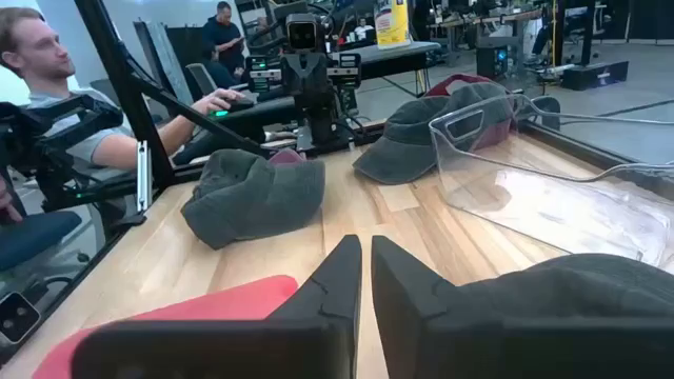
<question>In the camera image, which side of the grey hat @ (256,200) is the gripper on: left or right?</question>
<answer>Right</answer>
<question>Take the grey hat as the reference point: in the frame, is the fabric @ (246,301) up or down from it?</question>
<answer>Down</answer>
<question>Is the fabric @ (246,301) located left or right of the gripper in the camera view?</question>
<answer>Left</answer>
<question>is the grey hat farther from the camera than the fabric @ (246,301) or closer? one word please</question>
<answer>Farther</answer>
